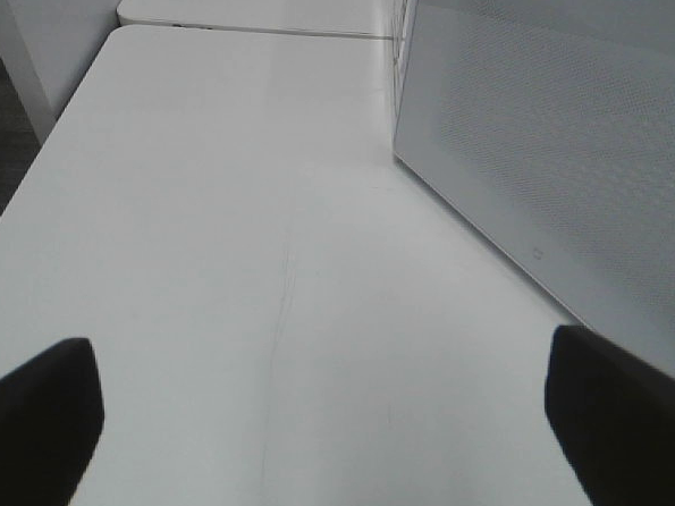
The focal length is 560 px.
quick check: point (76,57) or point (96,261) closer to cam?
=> point (96,261)
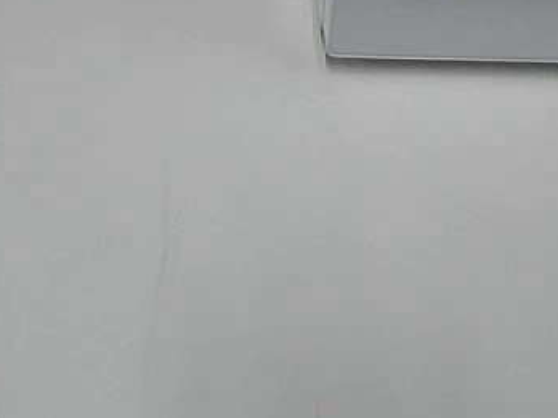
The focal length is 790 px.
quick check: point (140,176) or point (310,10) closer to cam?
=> point (140,176)
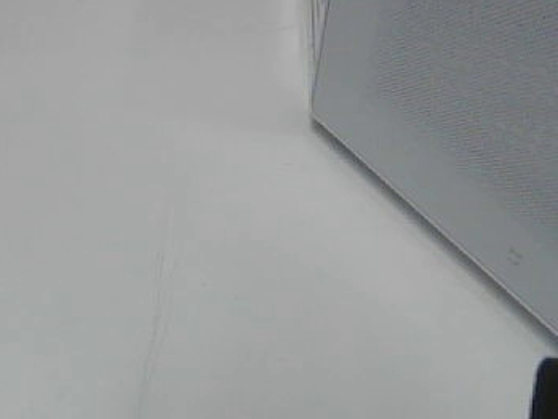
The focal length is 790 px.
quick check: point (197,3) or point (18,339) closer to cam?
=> point (18,339)
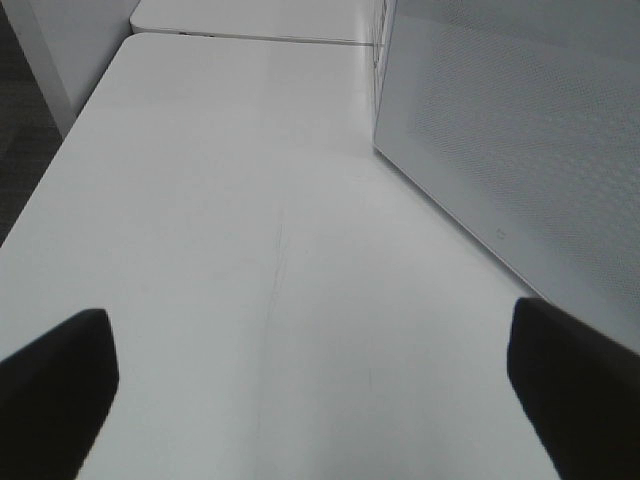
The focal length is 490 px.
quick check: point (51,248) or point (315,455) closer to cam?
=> point (315,455)
